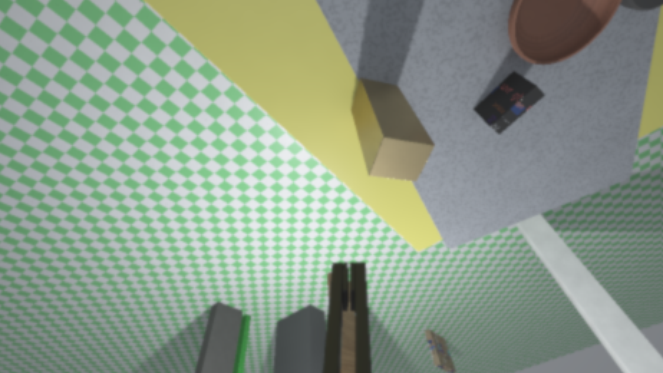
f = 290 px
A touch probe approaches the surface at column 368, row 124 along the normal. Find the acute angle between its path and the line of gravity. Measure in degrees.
90

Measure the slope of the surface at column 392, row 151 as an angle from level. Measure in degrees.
0

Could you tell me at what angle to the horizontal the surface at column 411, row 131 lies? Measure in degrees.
90

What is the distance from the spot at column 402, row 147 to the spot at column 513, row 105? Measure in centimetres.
21

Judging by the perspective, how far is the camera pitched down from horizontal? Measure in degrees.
48

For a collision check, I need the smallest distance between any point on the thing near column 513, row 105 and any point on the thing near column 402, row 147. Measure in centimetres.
13

